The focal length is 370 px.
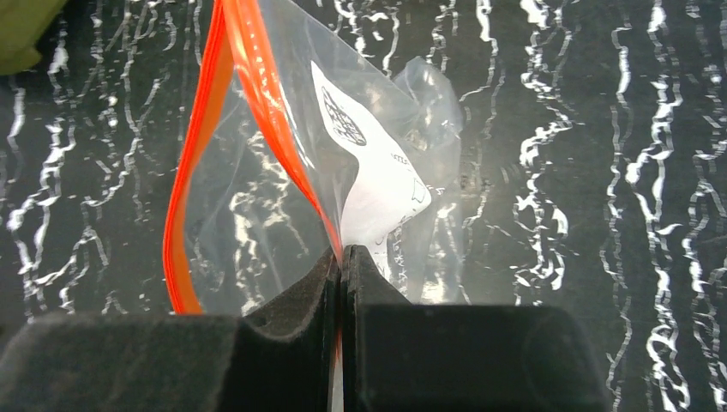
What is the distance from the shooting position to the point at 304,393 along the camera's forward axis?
0.211 ft

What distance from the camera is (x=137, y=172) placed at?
1.178 ft

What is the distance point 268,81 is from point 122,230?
322mm

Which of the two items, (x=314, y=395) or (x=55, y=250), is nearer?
(x=314, y=395)

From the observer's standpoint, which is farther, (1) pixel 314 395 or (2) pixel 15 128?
(2) pixel 15 128

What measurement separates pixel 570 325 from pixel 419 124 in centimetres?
34.6

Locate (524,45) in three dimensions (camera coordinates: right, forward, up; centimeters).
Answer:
(16.2, 37.3, 16.6)

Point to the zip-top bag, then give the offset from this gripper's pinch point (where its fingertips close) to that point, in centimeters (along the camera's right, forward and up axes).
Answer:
(257, 215), offset (-9.4, 20.9, 1.2)

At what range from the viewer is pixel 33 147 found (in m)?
0.359

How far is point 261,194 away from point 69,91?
219 millimetres

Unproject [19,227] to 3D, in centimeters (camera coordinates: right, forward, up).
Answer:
(-33.2, 35.4, -1.7)

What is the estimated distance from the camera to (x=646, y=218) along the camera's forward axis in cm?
36.2

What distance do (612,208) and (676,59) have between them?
0.168 metres

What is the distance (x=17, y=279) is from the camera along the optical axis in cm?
35.1

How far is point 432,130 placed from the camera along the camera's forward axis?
14.36 inches

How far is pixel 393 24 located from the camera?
1.222 ft

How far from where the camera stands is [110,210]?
14.03 inches
